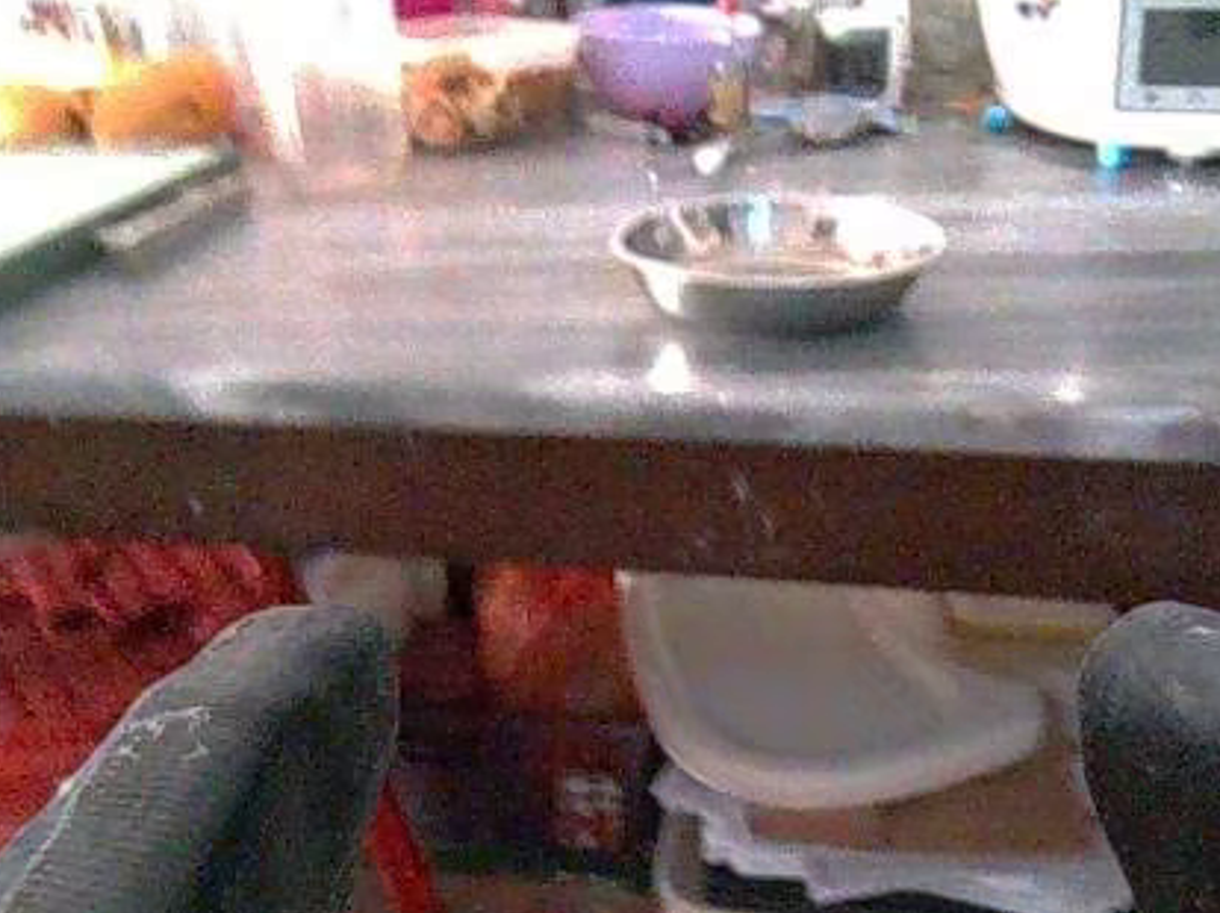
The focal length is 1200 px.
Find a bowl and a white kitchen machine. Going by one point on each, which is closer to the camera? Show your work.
Bowl: pixel (820, 251), depth ~ 53.4 cm
White kitchen machine: pixel (1186, 27), depth ~ 70.8 cm
Compare the depths: 53.4 < 70.8
Answer: bowl
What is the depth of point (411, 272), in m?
0.559
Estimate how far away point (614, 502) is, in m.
0.459
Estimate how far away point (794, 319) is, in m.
0.460
